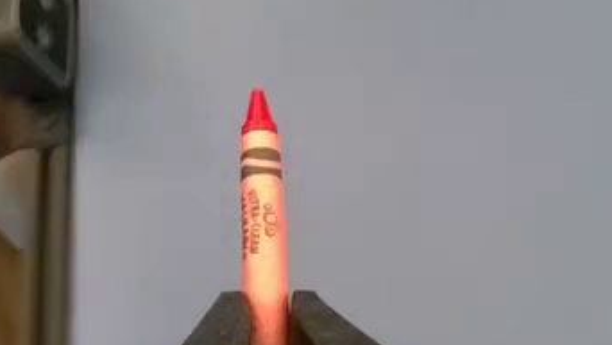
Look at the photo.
the point at (569,286) distance to camera = 8.7 inches
the point at (416,133) depth estimate = 9.5 inches
depth reading for the point at (410,127) = 9.5 inches
measured depth of the point at (525,72) = 9.8 inches
spatial distance the point at (410,127) to the point at (525,72) = 2.0 inches
the point at (569,286) to the point at (315,127) dist = 4.3 inches
